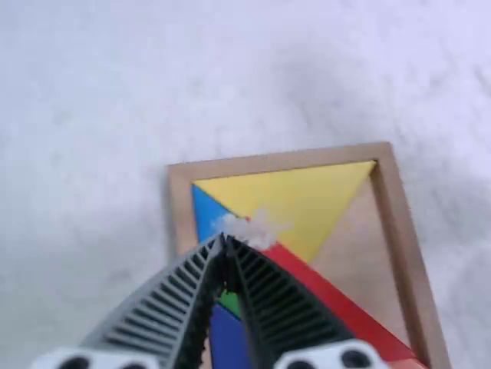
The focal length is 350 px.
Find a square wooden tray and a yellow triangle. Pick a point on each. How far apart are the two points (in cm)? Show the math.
Square wooden tray: pixel (372, 261), depth ≈ 17.7 cm
Yellow triangle: pixel (305, 199), depth ≈ 17.6 cm
Gap across the image ≈ 4.6 cm
Depth gap = 17.7 - 17.6 = 0.1 cm
Distance = √(gap across the image² + depth gap²) = √(4.6² + 0.1²) = 4.6 cm
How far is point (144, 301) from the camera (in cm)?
9.3
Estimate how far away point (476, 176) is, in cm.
19.6
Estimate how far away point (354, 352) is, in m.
0.076
